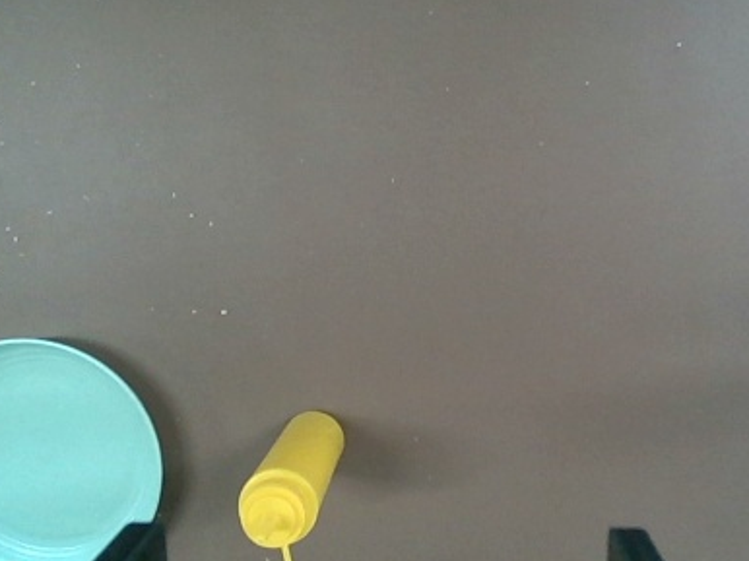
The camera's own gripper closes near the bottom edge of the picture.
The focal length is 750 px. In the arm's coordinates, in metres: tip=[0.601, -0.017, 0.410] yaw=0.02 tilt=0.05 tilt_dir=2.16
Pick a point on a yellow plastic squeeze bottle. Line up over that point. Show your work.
Yellow plastic squeeze bottle: pixel (280, 495)
Going straight down, the gripper lands at: (438, 309)
Gap right in the image: about -0.091 m
Gap up in the image: about -0.091 m
Image right, in the arm's axes = (cos(yaw), sin(yaw)) = (cos(0.02), sin(0.02)) = (1.000, 0.020)
Image up, in the arm's axes = (-sin(yaw), cos(yaw)) = (-0.020, 1.000)
Move = gap right * image right + gap up * image up = -0.091 * (1.000, 0.020) + (-0.091) * (-0.020, 1.000) = (-0.089, -0.093) m
New position = tip + move = (0.601, -0.017) + (-0.089, -0.093) = (0.512, -0.110) m
Length of the move = sqrt((-0.089)^2 + (-0.093)^2) = 0.129 m
Already lined up (within 0.02 m)? 0.129 >= 0.02, so no
